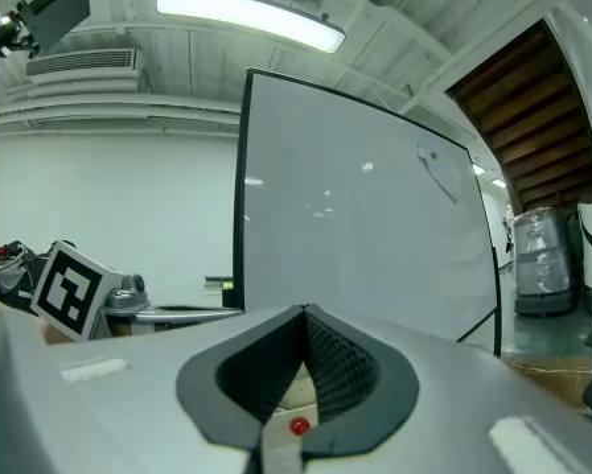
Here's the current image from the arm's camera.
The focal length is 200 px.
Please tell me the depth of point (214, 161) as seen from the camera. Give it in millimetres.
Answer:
1946 millimetres.
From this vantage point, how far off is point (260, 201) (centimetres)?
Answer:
Approximately 43.6 centimetres.
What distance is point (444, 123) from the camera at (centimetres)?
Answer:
About 183.4 centimetres from the camera.
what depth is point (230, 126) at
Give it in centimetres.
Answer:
Looks like 194.2 centimetres.
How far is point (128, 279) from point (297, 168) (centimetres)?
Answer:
Looks like 41.2 centimetres.
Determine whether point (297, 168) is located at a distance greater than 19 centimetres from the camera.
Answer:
Yes
